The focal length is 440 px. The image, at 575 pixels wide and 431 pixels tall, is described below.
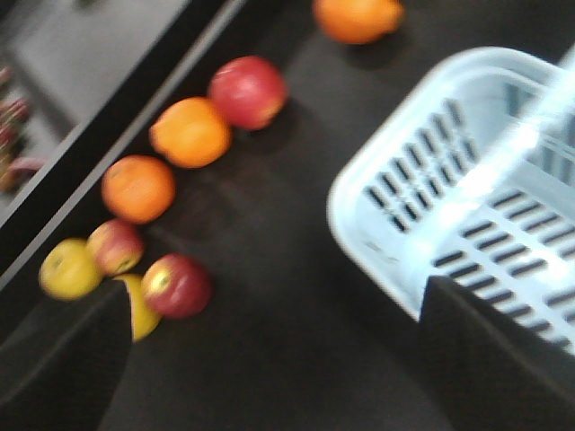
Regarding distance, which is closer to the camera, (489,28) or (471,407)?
(471,407)

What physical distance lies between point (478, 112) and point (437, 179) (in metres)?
0.071

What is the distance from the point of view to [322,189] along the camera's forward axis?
535 millimetres

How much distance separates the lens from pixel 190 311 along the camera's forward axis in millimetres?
517

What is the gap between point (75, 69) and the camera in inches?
35.85

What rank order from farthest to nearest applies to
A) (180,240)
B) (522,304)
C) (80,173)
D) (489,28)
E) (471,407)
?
(80,173) → (180,240) → (489,28) → (522,304) → (471,407)

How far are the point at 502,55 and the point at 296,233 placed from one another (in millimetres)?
289

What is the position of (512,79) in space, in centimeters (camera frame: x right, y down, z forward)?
(17.7, -8.8, 33.5)

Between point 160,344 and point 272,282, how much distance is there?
17.2 cm

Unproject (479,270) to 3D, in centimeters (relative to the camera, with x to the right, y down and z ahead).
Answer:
(19.0, 7.0, 42.0)

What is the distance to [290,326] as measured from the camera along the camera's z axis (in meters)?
0.490

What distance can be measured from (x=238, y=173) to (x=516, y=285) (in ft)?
1.169

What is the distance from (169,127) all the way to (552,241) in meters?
0.445

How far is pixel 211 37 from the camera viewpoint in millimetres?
628

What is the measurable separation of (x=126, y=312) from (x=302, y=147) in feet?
1.542

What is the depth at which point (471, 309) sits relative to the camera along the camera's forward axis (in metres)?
0.096

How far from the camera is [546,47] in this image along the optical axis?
469 mm

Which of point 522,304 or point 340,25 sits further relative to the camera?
point 340,25

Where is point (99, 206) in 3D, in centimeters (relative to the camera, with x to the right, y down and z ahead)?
(-26.5, 1.4, 66.4)

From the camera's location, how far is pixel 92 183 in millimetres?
639

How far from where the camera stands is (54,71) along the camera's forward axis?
94.8 cm

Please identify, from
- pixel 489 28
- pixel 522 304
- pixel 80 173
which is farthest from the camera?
pixel 80 173
